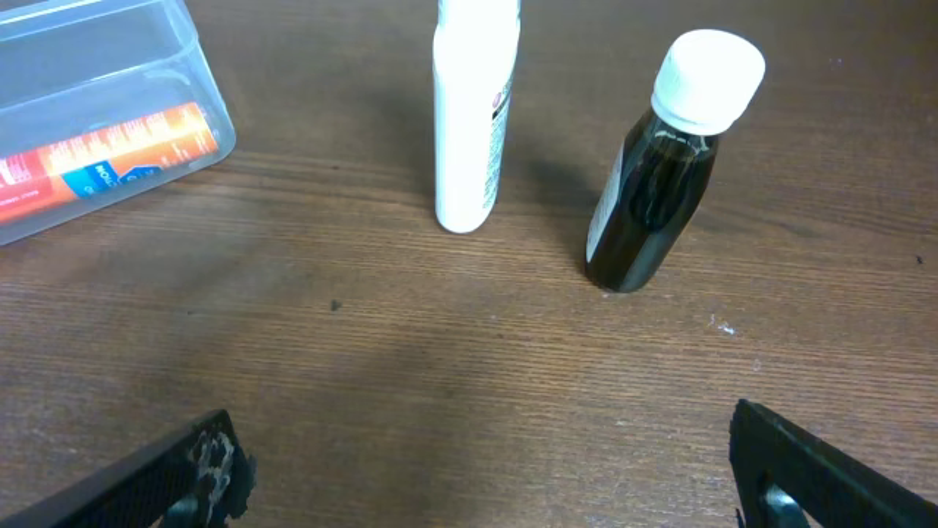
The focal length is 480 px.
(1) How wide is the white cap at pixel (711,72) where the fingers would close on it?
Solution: 3.0 cm, roughly.
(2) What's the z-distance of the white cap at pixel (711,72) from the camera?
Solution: About 14.9 cm.
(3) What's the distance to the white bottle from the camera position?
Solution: About 20.3 cm from the camera.
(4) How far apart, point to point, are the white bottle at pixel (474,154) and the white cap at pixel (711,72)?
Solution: Around 9.3 cm, point to point.
